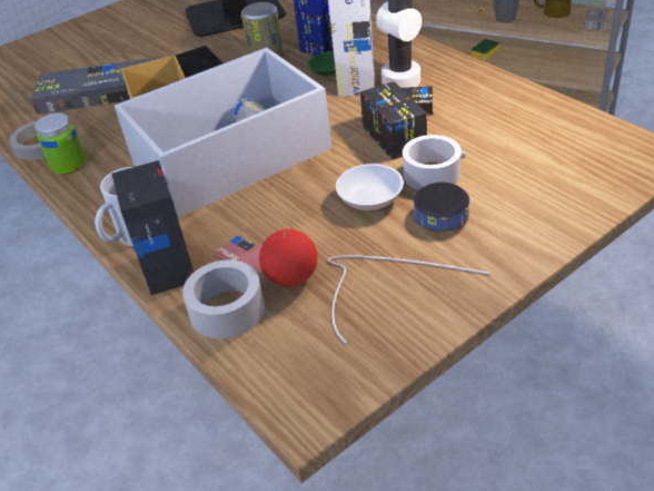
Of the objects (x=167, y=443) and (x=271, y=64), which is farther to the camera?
(x=167, y=443)

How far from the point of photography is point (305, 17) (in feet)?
5.09

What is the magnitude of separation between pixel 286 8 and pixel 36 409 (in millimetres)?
1257

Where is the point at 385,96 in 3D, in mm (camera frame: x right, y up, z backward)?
(101, 259, -1307)

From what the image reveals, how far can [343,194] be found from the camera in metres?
1.21

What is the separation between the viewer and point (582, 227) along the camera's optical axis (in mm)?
1114

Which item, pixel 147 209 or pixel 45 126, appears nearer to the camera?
pixel 147 209

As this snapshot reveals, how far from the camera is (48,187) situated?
1.33m

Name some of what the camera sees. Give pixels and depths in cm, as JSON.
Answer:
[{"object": "box", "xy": [152, 226], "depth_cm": 102.5}, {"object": "card", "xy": [240, 252], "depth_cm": 114.9}]

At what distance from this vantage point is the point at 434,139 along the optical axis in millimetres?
1244

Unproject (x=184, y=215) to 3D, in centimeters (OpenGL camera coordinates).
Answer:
(-23.3, 4.9, -123.4)

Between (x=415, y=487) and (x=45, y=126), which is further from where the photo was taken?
(x=415, y=487)

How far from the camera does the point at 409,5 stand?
136.3 centimetres

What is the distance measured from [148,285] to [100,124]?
0.53 m

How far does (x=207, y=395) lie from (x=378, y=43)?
3.393 ft

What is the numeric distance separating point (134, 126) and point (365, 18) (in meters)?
0.46

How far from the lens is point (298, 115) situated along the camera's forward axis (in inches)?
49.43

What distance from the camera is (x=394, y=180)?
1.22m
